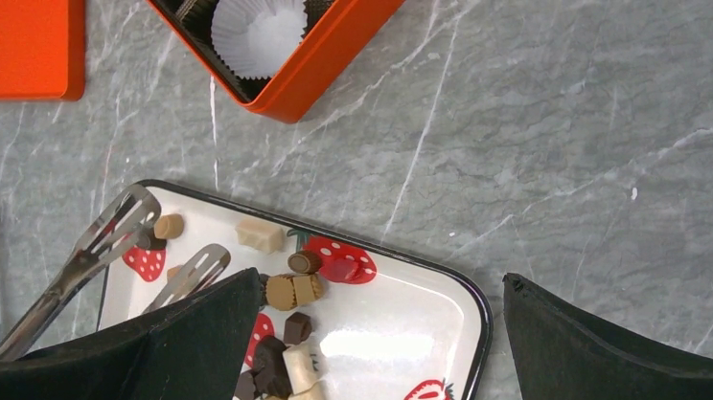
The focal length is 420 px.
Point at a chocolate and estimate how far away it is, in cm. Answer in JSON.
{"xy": [297, 324], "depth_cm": 33.6}
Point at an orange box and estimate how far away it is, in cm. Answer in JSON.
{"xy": [32, 29], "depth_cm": 41.1}
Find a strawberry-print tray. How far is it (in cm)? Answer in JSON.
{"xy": [399, 342], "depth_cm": 33.3}
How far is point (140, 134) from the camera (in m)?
0.39
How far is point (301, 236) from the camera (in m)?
0.35
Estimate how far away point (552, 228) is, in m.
0.30
